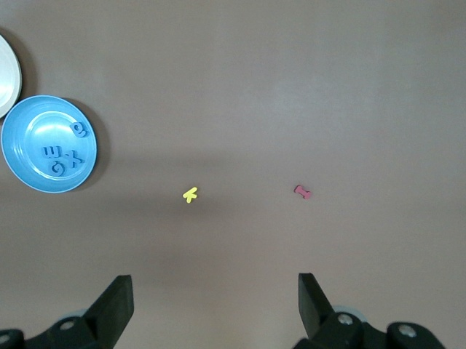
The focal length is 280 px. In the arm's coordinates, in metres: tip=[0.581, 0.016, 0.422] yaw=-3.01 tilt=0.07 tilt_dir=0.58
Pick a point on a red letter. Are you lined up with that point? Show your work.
Red letter: at (303, 192)
Going straight down, the gripper lands at: (241, 174)
Error right in the image ≈ 0.129 m
Error up in the image ≈ -0.038 m
Image right, in the arm's axes = (cos(yaw), sin(yaw)) = (cos(-3.01), sin(-3.01)) = (-0.991, -0.131)
Image up, in the arm's axes = (-sin(yaw), cos(yaw)) = (0.131, -0.991)
Move = error right · image right + error up · image up = 0.129 · (-0.991, -0.131) + (-0.038) · (0.131, -0.991) = (-0.133, 0.021) m
Goal = tip + move = (0.581, 0.016) + (-0.133, 0.021) = (0.448, 0.037) m
Length of the move = √((-0.133)² + 0.021²) = 0.135 m
Lined up (within 0.02 m)? 0.135 ≥ 0.02, so no
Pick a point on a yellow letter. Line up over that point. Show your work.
Yellow letter: at (190, 193)
Going straight down, the gripper lands at: (241, 174)
Error right in the image ≈ -0.105 m
Error up in the image ≈ -0.041 m
Image right, in the arm's axes = (cos(yaw), sin(yaw)) = (cos(-3.01), sin(-3.01)) = (-0.991, -0.131)
Image up, in the arm's axes = (-sin(yaw), cos(yaw)) = (0.131, -0.991)
Move = error right · image right + error up · image up = -0.105 · (-0.991, -0.131) + (-0.041) · (0.131, -0.991) = (0.099, 0.054) m
Goal = tip + move = (0.581, 0.016) + (0.099, 0.054) = (0.680, 0.070) m
Length of the move = √(0.099² + 0.054²) = 0.113 m
Lined up before the move (within 0.02 m)? 0.113 ≥ 0.02, so no
